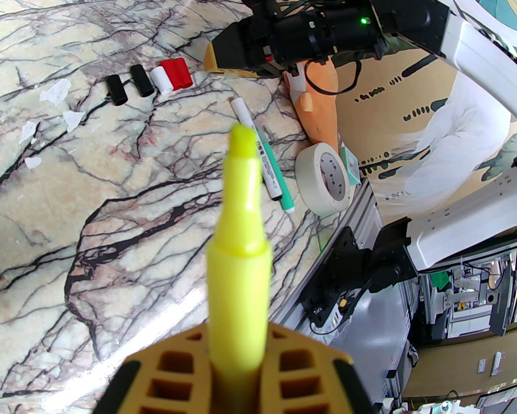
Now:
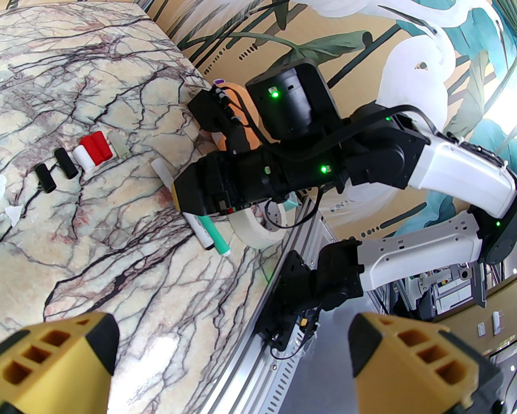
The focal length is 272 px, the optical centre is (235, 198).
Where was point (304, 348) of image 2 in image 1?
[339, 329]
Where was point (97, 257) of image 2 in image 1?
[158, 182]
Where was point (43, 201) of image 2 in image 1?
[108, 112]
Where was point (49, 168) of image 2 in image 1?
[123, 81]
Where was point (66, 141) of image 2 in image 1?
[144, 61]
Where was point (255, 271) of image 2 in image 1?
[311, 236]
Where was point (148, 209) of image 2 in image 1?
[221, 145]
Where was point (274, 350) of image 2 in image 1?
[312, 324]
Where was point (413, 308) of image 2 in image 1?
[432, 322]
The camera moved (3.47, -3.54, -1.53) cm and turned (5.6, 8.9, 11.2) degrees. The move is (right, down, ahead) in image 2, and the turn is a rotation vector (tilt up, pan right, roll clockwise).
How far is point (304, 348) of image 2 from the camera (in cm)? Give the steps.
In image 1: (339, 329)
Lens distortion: too large to triangulate
Estimated depth ≈ 40.6 cm
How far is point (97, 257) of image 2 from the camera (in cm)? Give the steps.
In image 1: (158, 182)
Lens distortion: too large to triangulate
Estimated depth ≈ 25.1 cm
